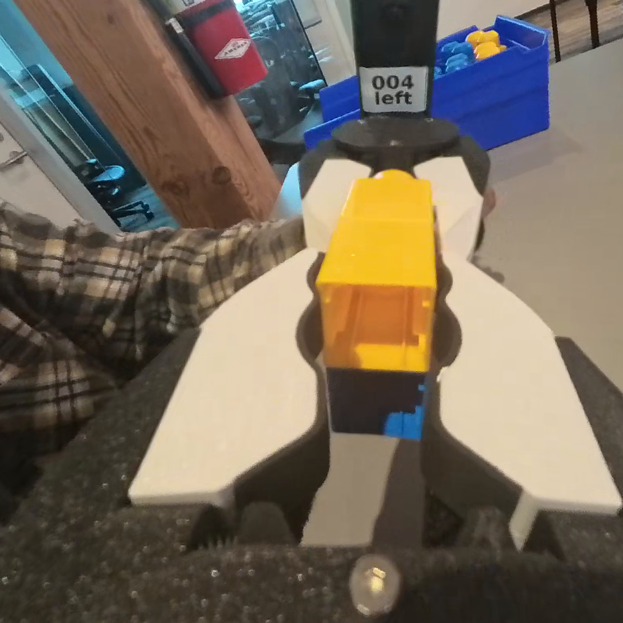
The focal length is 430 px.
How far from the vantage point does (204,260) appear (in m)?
0.402

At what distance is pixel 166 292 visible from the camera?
43.2 centimetres

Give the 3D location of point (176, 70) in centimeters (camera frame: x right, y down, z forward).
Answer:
(-21.5, -40.4, 73.7)

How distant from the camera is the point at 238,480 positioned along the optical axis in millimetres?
68

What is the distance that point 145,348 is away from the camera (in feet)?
1.522

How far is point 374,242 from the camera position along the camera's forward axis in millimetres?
122

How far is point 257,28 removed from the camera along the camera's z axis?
3.211m

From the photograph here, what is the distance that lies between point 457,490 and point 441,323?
0.039m

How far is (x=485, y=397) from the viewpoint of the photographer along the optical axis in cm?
7.5

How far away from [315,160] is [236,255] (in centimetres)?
17.5

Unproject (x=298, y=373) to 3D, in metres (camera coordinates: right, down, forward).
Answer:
(-0.001, 0.012, 0.085)

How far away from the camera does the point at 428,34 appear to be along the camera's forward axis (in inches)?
8.23
